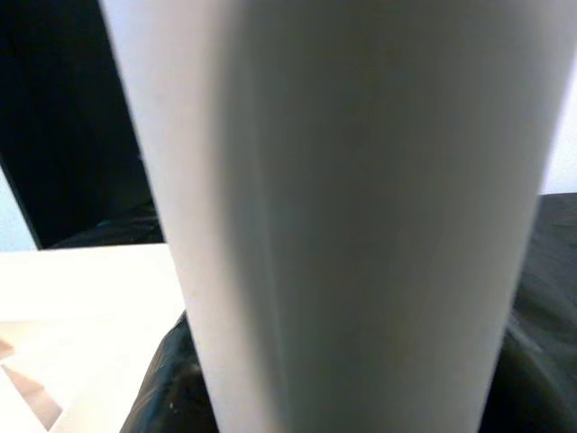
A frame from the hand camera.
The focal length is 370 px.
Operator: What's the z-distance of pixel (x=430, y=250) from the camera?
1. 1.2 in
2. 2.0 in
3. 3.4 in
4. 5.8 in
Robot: 2.
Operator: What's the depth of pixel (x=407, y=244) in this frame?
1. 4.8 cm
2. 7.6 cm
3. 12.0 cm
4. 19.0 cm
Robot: 1.
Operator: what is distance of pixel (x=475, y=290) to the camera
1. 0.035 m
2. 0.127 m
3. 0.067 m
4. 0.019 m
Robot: 3.
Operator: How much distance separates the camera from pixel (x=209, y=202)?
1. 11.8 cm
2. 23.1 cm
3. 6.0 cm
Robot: 3.
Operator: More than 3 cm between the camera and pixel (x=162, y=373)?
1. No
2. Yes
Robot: 2.
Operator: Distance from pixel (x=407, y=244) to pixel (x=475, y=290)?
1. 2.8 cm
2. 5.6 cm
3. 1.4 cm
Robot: 1.
